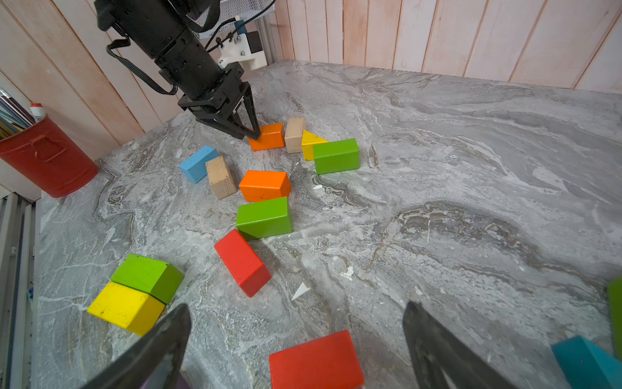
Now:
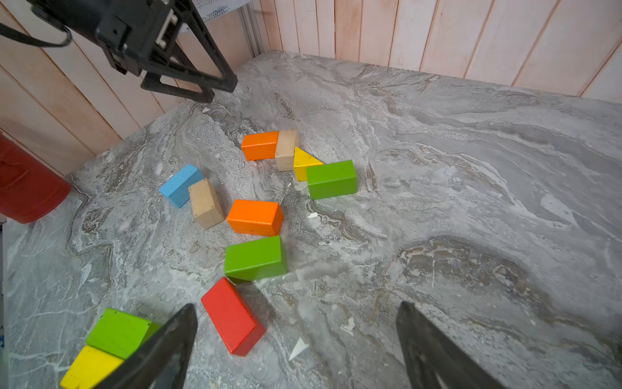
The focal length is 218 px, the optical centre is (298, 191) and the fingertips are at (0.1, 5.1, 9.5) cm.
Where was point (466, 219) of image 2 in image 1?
[461, 187]
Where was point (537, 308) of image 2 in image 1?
[526, 257]
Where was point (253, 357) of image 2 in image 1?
[258, 297]
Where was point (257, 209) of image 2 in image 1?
[267, 177]
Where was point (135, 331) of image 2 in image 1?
[155, 270]
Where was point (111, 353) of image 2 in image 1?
[132, 287]
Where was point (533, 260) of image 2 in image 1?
[523, 219]
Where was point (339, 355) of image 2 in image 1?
[338, 295]
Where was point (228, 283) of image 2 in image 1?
[239, 234]
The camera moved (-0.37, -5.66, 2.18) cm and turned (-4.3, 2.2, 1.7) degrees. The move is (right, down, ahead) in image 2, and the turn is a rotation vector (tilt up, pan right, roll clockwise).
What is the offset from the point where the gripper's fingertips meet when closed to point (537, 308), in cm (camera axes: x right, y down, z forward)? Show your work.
Match in image 1: (526, 257)
Lens distortion: small
Corrected for the turn = (526, 257) rotated by (4.3, -2.2, -1.7) degrees = (507, 231)
Parallax in y = 231 - 308 = -77 px
Pixels from centre = 231 - 191 = 40 px
Depth = (focal length * move down - pixels from centre * move ahead) / parallax = (218 * (-5.66) - 40 * 2.18) / (-77) = (-1233.88 - 87.2) / (-77) = -1321.08 / (-77) = 17.2 cm
Right of the camera: about 18.9 cm
Down from the camera: about 8.5 cm
From the fingertips = (right, down, depth) - fingertips = (18.9, 8.5, 17.2) - (0.1, 5.1, 9.5) = (18.8, 3.4, 7.7) cm
If I closed now, would that point be between the fingertips? no
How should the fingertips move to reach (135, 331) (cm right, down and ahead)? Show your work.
Match in image 1: (155, 270)
Lens distortion: small
Corrected for the turn = (155, 270) rotated by (4.3, -2.2, -1.7) degrees = (149, 258)
Parallax in y = 258 - 331 = -73 px
Pixels from centre = 258 - 191 = 67 px
Depth = (focal length * move down - pixels from centre * move ahead) / parallax = (218 * (-5.66) - 67 * 2.18) / (-73) = (-1233.88 - 146.06) / (-73) = -1379.94 / (-73) = 18.9 cm
Right of the camera: about -14.1 cm
Down from the camera: about 11.4 cm
From the fingertips = (right, down, depth) - fingertips = (-14.1, 11.4, 18.9) - (0.1, 5.1, 9.5) = (-14.2, 6.3, 9.4) cm
If I closed now, would that point be between the fingertips? no
